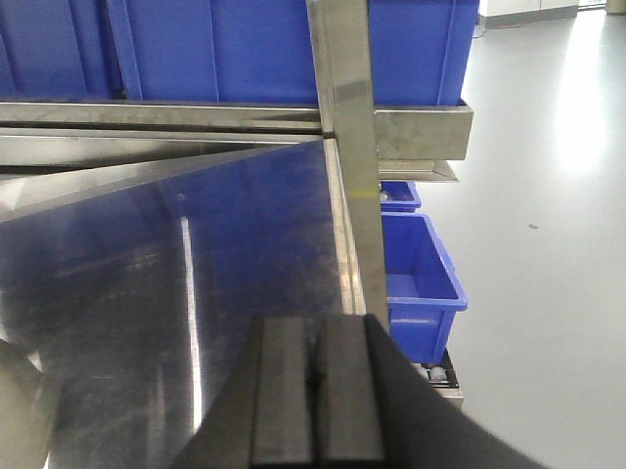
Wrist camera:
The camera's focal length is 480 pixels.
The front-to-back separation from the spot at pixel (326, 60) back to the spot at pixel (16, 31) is 9.2 cm.
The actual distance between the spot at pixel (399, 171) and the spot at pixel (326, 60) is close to 21.3 cm.
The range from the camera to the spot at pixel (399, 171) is 67.5 cm.
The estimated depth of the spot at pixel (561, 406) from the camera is 99.7 cm.
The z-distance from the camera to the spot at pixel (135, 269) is 35.9 cm.
